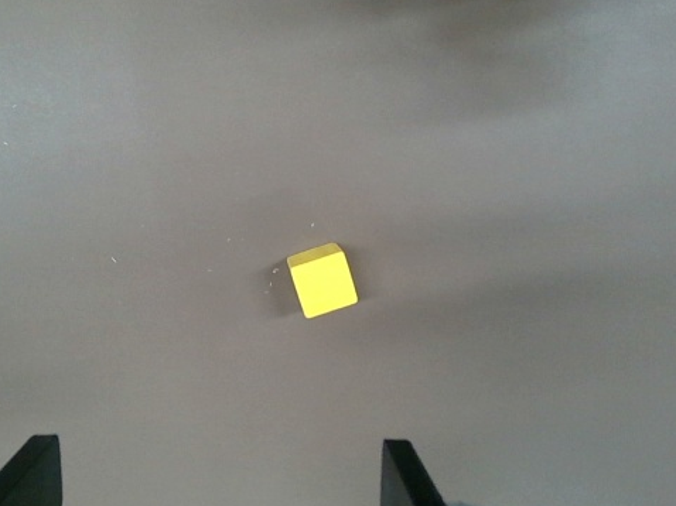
Q1. Left or right: which way must the jaws travel to line up with the small bright yellow block?
A1. The small bright yellow block? right.

Q2. How far to go forward till I'm level with the small bright yellow block?
A2. Approx. 31.6 cm.

